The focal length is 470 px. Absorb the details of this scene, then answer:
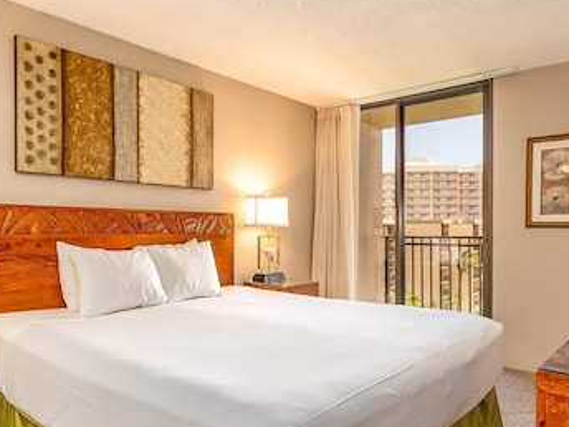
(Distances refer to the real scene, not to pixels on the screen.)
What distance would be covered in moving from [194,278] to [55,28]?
1808 millimetres

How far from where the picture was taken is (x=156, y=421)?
1264mm

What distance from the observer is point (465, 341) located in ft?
6.82

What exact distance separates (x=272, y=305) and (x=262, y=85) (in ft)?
7.53

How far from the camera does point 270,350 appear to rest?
174 cm

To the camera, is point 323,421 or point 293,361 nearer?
point 323,421

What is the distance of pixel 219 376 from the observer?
1394 mm

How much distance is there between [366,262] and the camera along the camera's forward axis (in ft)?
16.0

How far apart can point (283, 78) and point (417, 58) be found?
1096mm

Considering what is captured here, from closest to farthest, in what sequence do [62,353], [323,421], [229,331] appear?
[323,421], [62,353], [229,331]

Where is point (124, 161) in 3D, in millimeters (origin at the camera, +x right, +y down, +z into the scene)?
(-1130, -360, 3192)

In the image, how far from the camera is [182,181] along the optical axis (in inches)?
142

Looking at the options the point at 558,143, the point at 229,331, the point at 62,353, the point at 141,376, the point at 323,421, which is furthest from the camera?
the point at 558,143

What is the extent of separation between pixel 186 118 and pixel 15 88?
4.24ft

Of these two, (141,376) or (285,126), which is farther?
(285,126)

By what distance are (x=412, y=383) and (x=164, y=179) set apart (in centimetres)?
245

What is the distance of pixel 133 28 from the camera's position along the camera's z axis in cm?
304

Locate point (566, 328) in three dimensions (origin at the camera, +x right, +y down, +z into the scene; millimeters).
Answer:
(2148, 898, 3771)

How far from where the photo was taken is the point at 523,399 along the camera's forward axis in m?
3.30

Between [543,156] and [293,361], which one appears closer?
[293,361]

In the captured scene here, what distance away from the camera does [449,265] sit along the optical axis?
4801 mm

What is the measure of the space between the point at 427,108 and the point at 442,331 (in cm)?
301

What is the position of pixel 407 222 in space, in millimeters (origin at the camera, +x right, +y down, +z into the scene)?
(1192, 103, 4744)
